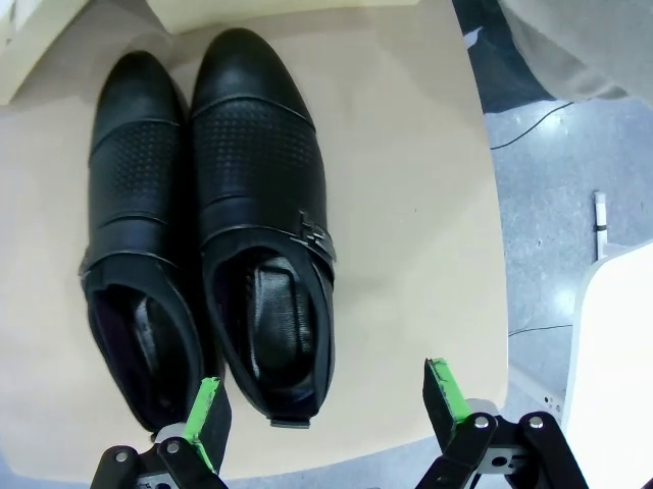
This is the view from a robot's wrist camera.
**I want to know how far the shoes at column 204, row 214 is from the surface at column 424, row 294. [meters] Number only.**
0.194

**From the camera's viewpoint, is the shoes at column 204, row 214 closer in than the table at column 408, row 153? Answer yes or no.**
Yes.

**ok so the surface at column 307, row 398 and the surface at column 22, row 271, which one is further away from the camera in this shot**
surface at column 22, row 271

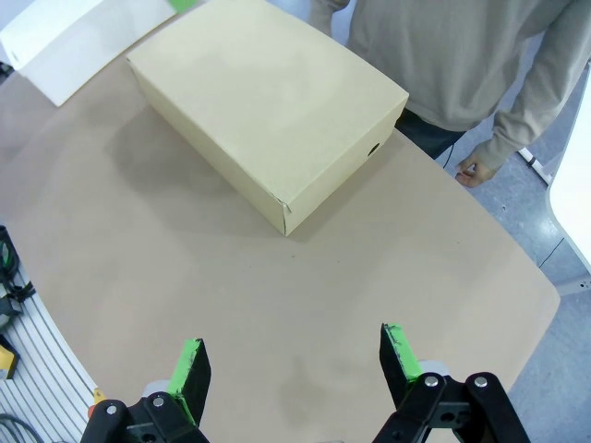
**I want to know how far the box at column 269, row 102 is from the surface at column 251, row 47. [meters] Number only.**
0.101

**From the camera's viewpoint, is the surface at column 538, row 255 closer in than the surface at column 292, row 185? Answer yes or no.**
No.

